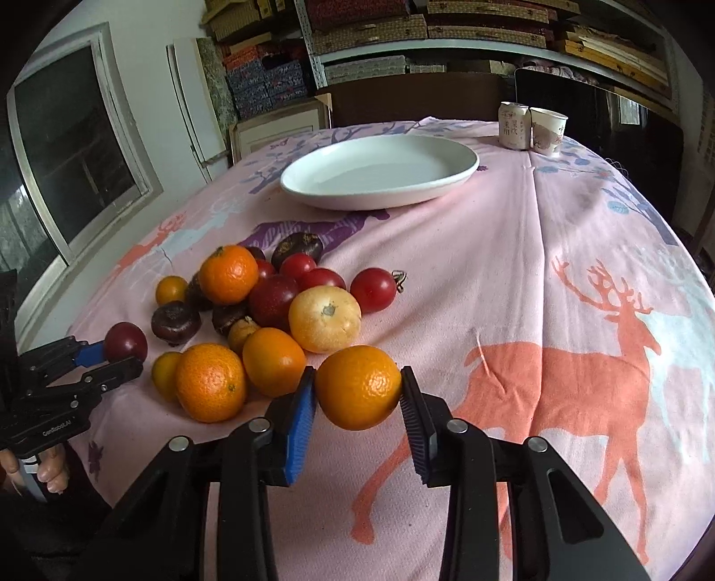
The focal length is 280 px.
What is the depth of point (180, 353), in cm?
15.5
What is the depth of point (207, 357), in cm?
13.3
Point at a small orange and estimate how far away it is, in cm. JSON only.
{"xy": [358, 382], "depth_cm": 10.1}
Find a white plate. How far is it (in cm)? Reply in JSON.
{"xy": [376, 172], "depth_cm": 35.7}
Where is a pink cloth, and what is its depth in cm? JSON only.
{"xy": [502, 330], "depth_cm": 15.4}
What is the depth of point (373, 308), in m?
0.18
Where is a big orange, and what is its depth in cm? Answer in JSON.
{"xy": [212, 390], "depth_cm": 12.7}
